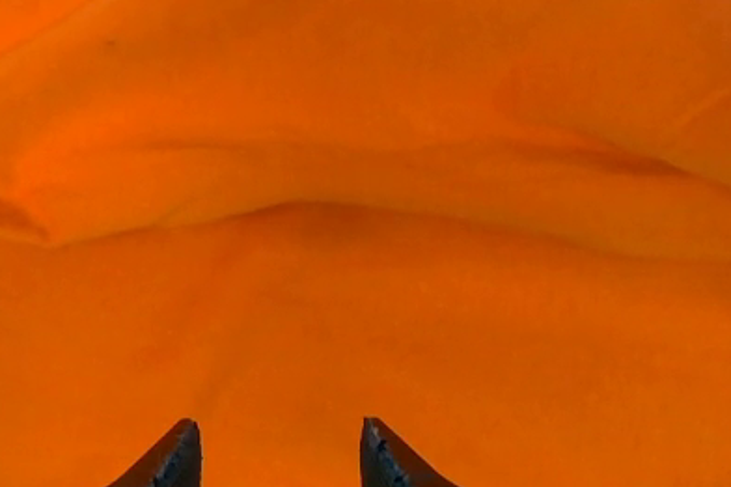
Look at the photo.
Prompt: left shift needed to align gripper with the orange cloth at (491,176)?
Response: no

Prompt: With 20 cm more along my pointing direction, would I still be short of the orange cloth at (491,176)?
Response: no

